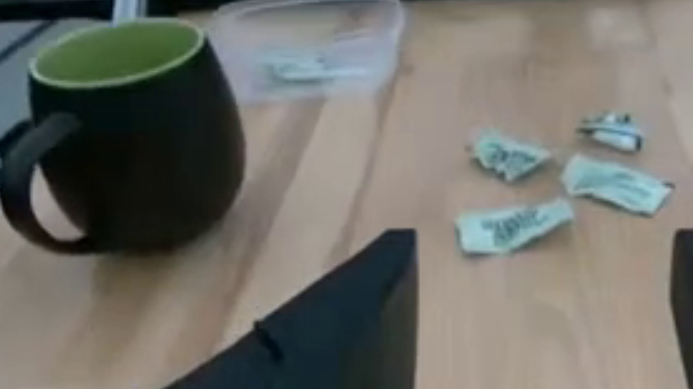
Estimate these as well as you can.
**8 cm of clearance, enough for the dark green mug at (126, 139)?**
no

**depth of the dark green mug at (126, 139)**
Its depth is about 38.5 cm.

